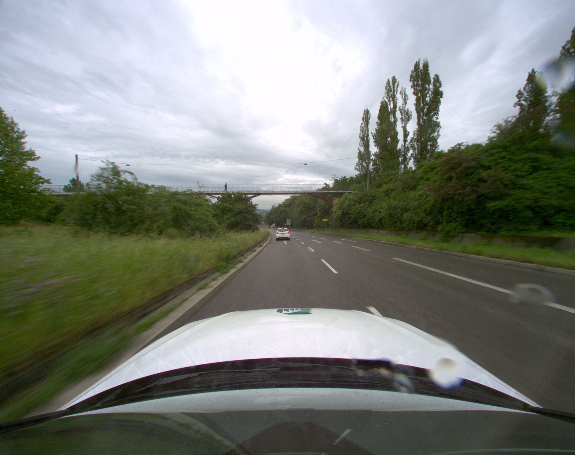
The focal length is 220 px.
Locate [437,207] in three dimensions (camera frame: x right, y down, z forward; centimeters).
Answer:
(916, -115, 1353)

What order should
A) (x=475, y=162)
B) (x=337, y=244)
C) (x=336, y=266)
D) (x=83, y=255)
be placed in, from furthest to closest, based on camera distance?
(x=337, y=244) > (x=475, y=162) > (x=336, y=266) > (x=83, y=255)

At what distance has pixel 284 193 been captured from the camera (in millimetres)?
42246

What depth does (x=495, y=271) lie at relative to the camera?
268 inches

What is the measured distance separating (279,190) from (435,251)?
35359mm

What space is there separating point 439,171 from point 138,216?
646 inches

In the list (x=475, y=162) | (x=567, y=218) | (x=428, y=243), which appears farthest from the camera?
(x=428, y=243)

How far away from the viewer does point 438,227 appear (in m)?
13.9

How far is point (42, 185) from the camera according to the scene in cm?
2555

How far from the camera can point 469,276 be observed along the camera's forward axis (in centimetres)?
622

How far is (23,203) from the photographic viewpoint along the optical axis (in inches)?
896

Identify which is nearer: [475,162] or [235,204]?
[475,162]

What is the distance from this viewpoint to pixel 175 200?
12.0 metres

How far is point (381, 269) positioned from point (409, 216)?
1125 cm

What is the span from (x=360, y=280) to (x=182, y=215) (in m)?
9.79

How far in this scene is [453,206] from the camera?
532 inches

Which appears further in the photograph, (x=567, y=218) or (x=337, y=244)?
(x=337, y=244)

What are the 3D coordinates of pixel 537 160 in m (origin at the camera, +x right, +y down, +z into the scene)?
(11.88, -3.15, 10.39)

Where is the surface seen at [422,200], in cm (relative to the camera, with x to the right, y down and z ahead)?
(942, -182, 1541)

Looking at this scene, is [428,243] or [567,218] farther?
[428,243]

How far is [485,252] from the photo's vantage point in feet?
29.8

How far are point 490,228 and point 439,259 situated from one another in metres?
5.61

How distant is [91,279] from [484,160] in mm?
16352
